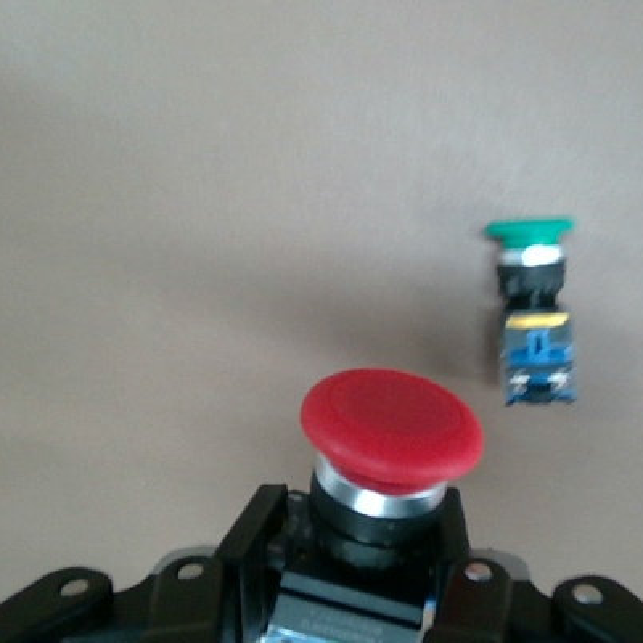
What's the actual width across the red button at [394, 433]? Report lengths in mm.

39 mm or so.

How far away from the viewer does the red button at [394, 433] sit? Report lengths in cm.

I'd say 13 cm.

